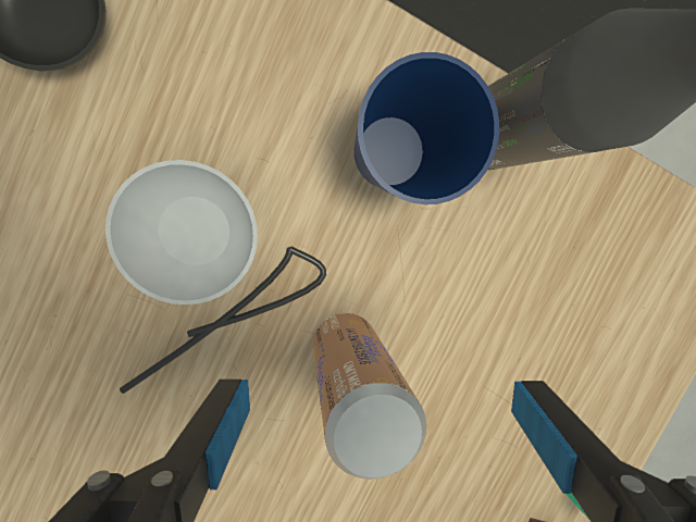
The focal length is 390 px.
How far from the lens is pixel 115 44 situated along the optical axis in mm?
270

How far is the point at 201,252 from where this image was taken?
0.967ft

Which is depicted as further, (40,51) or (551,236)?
(551,236)

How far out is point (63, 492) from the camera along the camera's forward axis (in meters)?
0.311

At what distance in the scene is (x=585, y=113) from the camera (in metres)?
0.178

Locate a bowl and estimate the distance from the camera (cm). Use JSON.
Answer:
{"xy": [181, 232], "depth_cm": 29.0}

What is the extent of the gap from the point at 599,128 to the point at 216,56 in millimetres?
250

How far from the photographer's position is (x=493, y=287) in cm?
33.6

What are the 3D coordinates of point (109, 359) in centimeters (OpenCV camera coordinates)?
(-18.6, 7.7, 30.1)

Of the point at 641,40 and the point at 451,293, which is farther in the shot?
the point at 451,293

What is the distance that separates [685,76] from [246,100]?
0.827ft

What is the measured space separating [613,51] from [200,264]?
276 millimetres

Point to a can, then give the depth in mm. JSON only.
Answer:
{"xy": [364, 400], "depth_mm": 190}

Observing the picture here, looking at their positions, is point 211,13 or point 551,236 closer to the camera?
point 211,13

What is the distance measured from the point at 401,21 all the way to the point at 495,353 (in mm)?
285

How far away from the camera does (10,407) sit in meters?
0.296

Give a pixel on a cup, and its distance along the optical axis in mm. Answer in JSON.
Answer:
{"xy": [426, 128], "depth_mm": 288}

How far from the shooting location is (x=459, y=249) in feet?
1.072

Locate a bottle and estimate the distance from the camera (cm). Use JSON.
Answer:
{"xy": [598, 87], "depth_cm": 16.9}

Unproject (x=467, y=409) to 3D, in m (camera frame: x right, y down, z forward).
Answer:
(0.108, 0.134, 0.350)

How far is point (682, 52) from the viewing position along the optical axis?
144 millimetres
